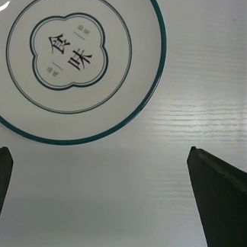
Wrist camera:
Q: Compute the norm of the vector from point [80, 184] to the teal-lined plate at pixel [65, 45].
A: 13 cm
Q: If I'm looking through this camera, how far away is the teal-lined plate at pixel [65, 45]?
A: 28 cm
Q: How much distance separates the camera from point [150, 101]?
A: 28 cm
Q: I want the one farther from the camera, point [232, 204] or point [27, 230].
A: Point [27, 230]
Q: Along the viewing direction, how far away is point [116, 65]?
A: 28 cm
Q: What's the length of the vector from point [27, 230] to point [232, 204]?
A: 22 cm
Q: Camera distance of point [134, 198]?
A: 27 cm
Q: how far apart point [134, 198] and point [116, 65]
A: 12 cm
